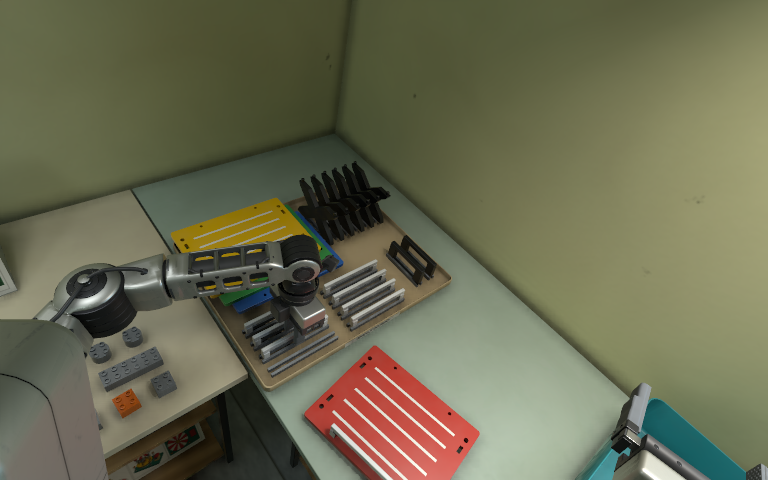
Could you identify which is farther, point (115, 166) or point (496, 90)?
point (115, 166)

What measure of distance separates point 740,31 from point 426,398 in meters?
0.758

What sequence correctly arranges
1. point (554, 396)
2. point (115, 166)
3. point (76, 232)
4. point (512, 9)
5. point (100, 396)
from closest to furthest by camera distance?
point (100, 396) → point (512, 9) → point (554, 396) → point (76, 232) → point (115, 166)

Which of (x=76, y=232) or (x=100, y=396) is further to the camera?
(x=76, y=232)

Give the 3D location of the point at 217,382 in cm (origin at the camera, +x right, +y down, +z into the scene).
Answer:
(-30.3, 26.0, 81.6)

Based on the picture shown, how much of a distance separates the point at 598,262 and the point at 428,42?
621mm

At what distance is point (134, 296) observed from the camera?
0.629 meters

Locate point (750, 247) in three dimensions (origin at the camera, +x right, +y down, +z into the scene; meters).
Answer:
(0.576, 0.012, 0.704)

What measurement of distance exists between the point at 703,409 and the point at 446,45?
0.909 metres

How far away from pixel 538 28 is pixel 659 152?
0.314m

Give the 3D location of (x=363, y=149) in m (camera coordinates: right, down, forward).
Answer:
(-0.064, -0.281, 1.390)

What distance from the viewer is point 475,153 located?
105.7 centimetres

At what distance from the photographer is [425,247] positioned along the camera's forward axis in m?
1.164

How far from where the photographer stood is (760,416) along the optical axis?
78.3cm

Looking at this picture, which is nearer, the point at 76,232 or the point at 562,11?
the point at 562,11

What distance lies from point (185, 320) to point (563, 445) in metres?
0.775

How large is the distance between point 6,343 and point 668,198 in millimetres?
881

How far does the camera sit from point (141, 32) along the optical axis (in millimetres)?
916

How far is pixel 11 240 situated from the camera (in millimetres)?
945

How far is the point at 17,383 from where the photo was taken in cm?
22.4

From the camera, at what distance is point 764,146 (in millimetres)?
647

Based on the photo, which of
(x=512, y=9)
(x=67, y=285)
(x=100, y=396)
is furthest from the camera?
(x=512, y=9)

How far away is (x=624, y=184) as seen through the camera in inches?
32.22
